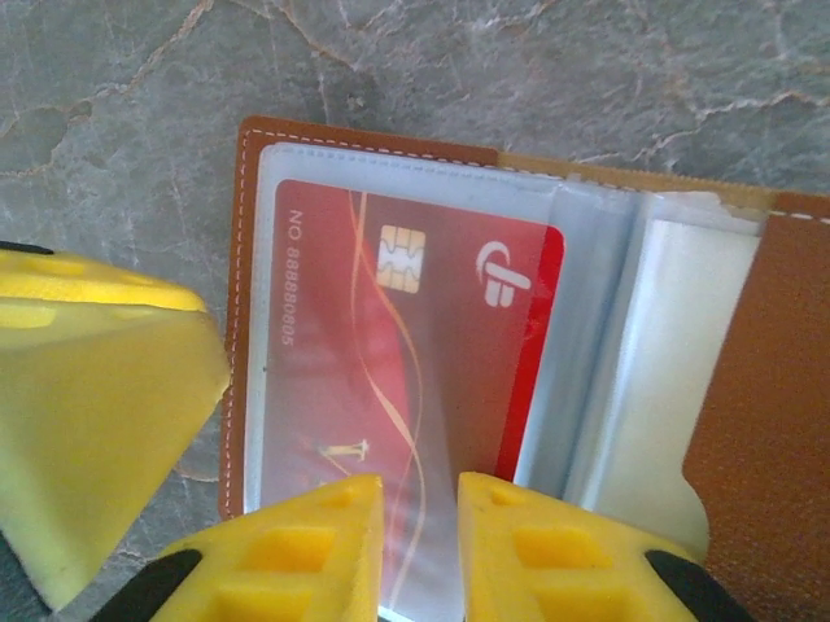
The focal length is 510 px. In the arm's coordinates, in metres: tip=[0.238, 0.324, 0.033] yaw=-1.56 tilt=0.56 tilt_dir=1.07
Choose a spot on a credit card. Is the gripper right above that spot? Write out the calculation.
Credit card: pixel (402, 376)
Spot straight below the gripper: (424, 495)
Error right in the image ≈ -0.004 m
Error up in the image ≈ 0.022 m
Image right, in the arm's axes = (cos(yaw), sin(yaw)) = (cos(-1.56), sin(-1.56)) = (0.011, -1.000)
Image up, in the arm's axes = (-sin(yaw), cos(yaw)) = (1.000, 0.011)
Move = error right × image right + error up × image up = -0.004 × (0.011, -1.000) + 0.022 × (1.000, 0.011) = (0.022, 0.004) m
Target = tip + move = (0.238, 0.324) + (0.022, 0.004) = (0.260, 0.328) m
Length of the move = √(0.022² + 0.004²) = 0.022 m
Lined up (within 0.02 m)? 0.022 ≥ 0.02, so no
